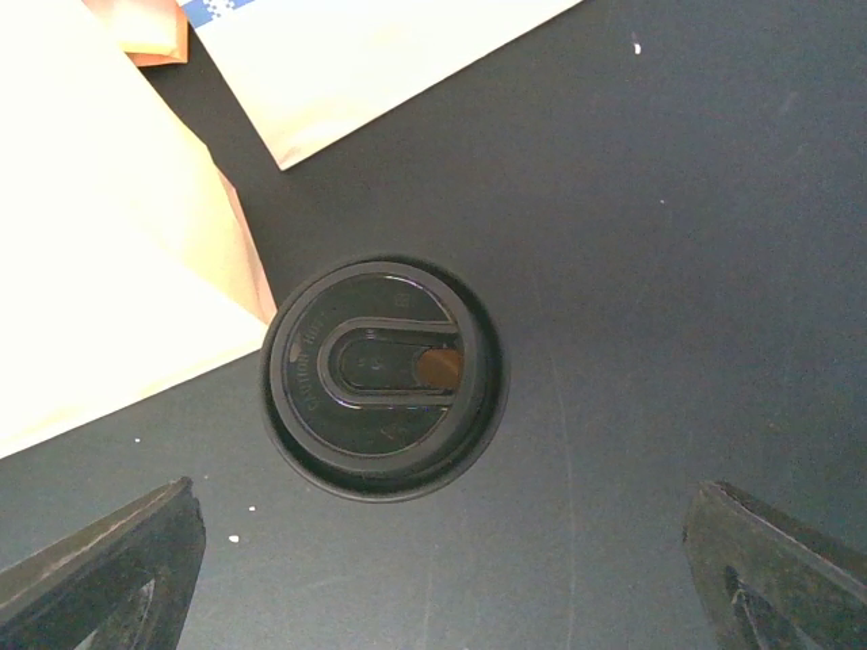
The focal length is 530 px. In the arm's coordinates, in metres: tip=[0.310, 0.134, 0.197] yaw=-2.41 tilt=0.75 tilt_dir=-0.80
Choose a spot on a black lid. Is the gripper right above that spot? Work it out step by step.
Black lid: at (384, 369)
Where the gripper would land: (456, 496)
Gap right in the image ~ -0.021 m
Gap up in the image ~ 0.042 m
Image right, in the arm's axes = (cos(yaw), sin(yaw)) = (cos(-2.41), sin(-2.41)) = (-0.744, -0.668)
Image up, in the arm's axes = (-sin(yaw), cos(yaw)) = (0.668, -0.744)
Move = gap right * image right + gap up * image up = -0.021 * (-0.744, -0.668) + 0.042 * (0.668, -0.744) = (0.044, -0.017) m
New position = tip + move = (0.310, 0.134) + (0.044, -0.017) = (0.354, 0.117) m
Distance to move = sqrt(0.044**2 + (-0.017)**2) = 0.047 m
Lined up (within 0.02 m)? 0.047 >= 0.02, so no
